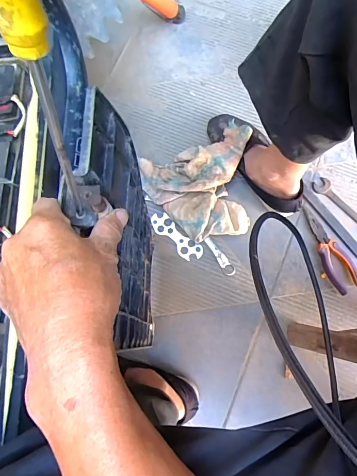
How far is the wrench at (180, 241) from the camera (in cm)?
71.3
